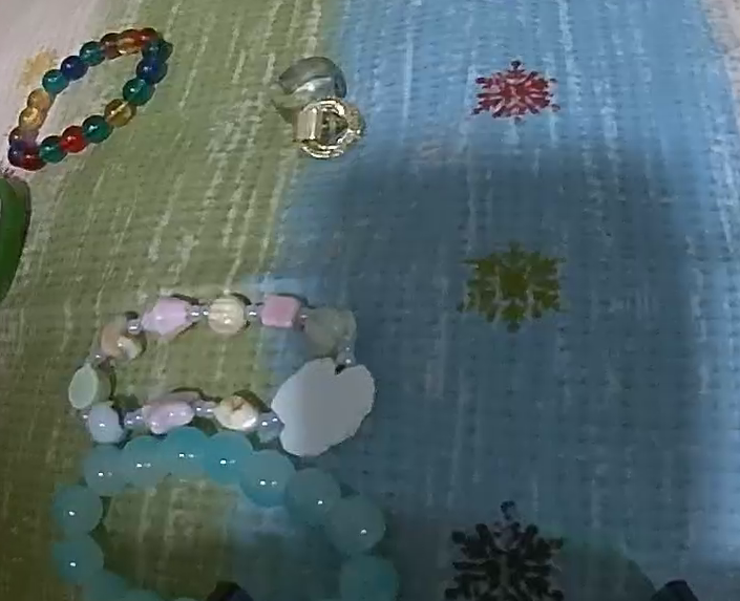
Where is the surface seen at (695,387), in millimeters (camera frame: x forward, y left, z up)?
(116, -65, -16)

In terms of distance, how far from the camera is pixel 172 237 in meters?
0.169

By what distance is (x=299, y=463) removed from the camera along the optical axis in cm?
13.0

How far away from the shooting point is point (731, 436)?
110 mm

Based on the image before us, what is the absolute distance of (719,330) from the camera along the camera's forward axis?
0.120m

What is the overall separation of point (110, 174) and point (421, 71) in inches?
3.88

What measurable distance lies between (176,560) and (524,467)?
76 millimetres

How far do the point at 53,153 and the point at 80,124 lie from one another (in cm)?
1.4

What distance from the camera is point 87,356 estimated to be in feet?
0.519

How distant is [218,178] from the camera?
6.90 inches

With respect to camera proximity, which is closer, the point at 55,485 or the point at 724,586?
the point at 724,586

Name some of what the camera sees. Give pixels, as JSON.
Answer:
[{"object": "pale blue bracelet", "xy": [231, 557]}]

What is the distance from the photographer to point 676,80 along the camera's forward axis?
0.507ft

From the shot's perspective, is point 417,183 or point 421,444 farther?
point 417,183

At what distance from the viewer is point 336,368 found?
0.136m

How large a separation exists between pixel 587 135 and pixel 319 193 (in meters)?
0.068

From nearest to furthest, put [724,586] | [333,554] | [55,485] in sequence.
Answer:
[724,586]
[333,554]
[55,485]

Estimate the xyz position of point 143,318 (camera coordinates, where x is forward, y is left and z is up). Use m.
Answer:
(0.158, 0.058, -0.003)
